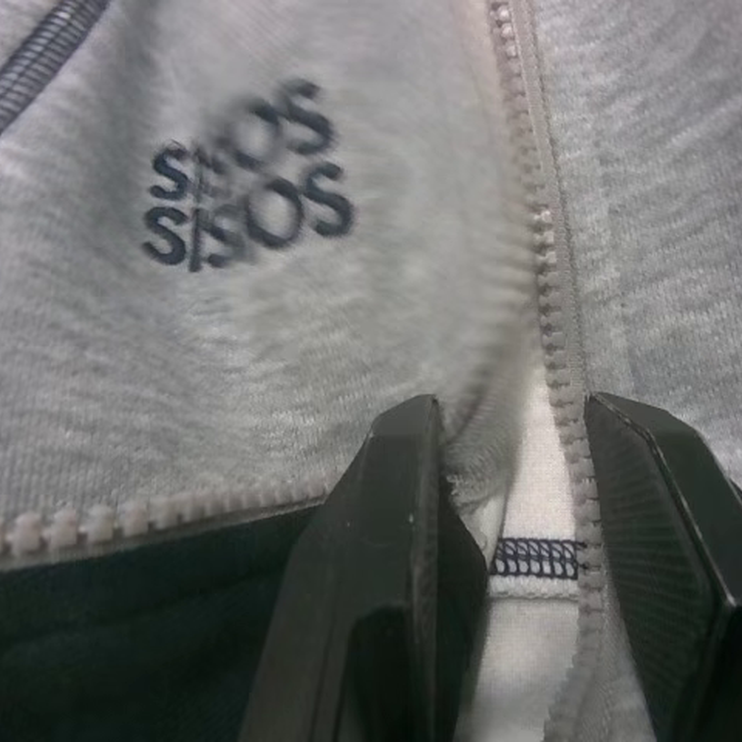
Suppose the dark chest logo gets nudged to the right in the picture; would it end up more centred? yes
Suppose a robot must pull the dark chest logo, not push it, so it ends up further off-centre in the image. Which side of the dark chest logo should the gripper hold, right or left? left
